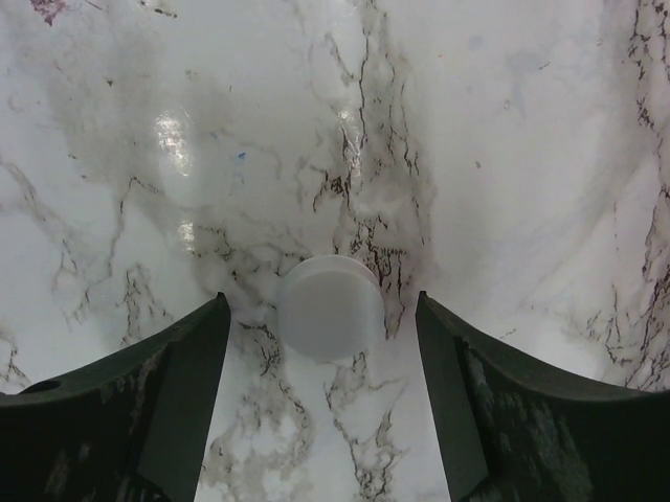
Q1. Say the depth of the surface at (288, 373). No need to be exact. Answer in a sentence.
A1. In this image, the depth of the surface at (288, 373) is roughly 17cm.

Q2. Let me know the depth of the surface at (32, 142). No need to be exact. Answer in a sentence.
A2. The image puts the surface at (32, 142) at a depth of 13cm.

Q3. Work out how far the surface at (650, 61) is from the camera's viewpoint. No need to be exact. Answer in a sentence.
A3. Relative to the camera, the surface at (650, 61) sits at a depth of 13cm.

Q4. How far away from the viewer does the surface at (376, 366) sit? No need to be exact. Answer in a sentence.
A4. The range from the camera to the surface at (376, 366) is 17cm.

Q5. How far is it from the surface at (57, 198) over to the surface at (602, 150)? No need to be exact. Answer in a sentence.
A5. The real-world distance between the surface at (57, 198) and the surface at (602, 150) is approximately 19cm.

Q6. Report the depth value at the surface at (602, 150). No need to be exact. Answer in a sentence.
A6. Relative to the camera, the surface at (602, 150) sits at a depth of 14cm.

